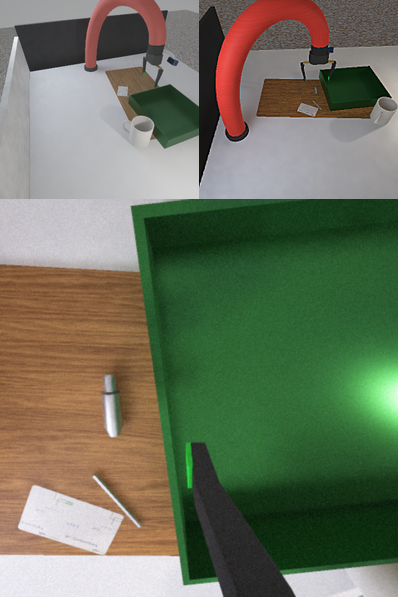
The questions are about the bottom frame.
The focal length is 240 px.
The depth of point x=293, y=433 is 0.21 meters.
The depth of the card at pixel x=69, y=520 is 0.22 meters.
The depth of the bin at pixel x=301, y=371 is 0.19 meters.
The depth of the plug at pixel x=111, y=406 is 0.17 meters.
The depth of point x=73, y=428 is 0.19 meters.
The depth of point x=54, y=579 is 0.24 meters.
